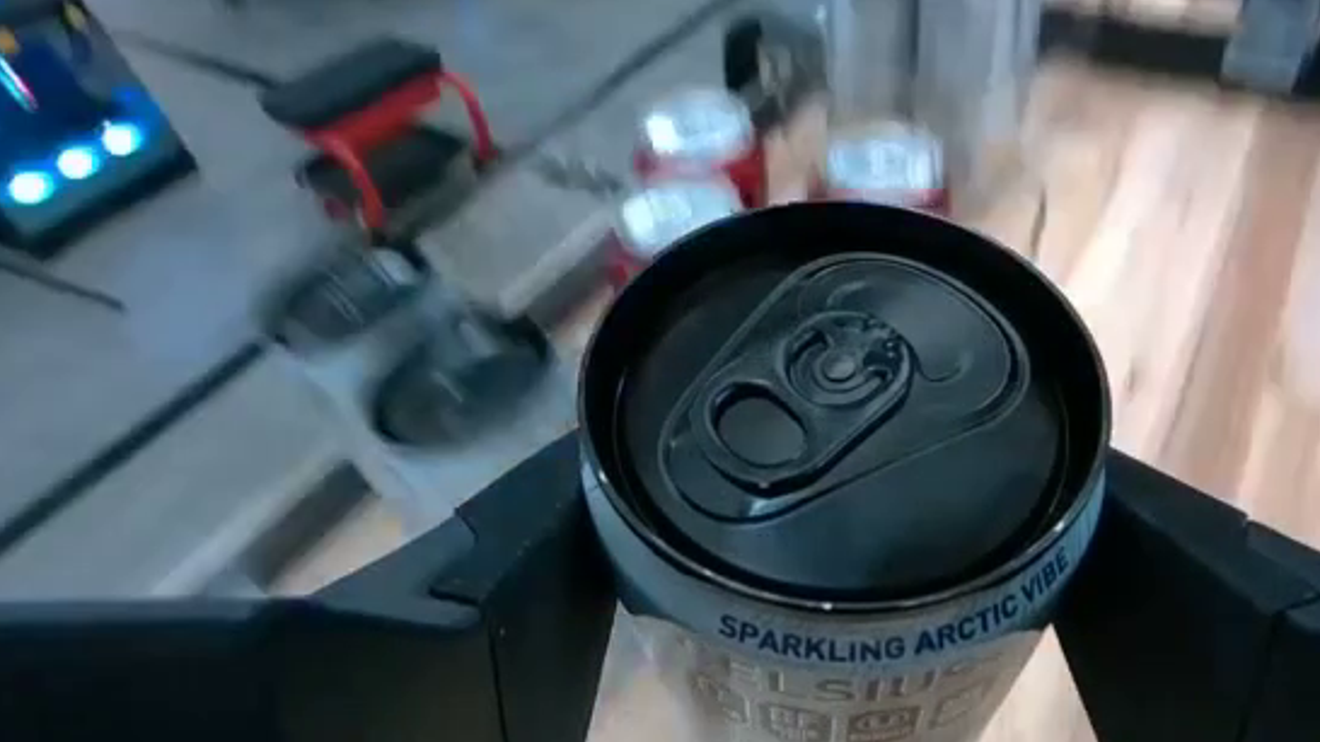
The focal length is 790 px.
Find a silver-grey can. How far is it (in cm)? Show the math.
Location: (840, 448)
Edge pixels: (581, 476), (1103, 476)
Span in the image = 1103 − 581 = 522 px
Physical span ≈ 5.2 cm
Distance from the camera = focal length × physical span / span in the image = 790 × 5.2 / 522 = 7.9 cm
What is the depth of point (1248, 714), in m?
0.062
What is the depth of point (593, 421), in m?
0.084
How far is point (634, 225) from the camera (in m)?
0.317
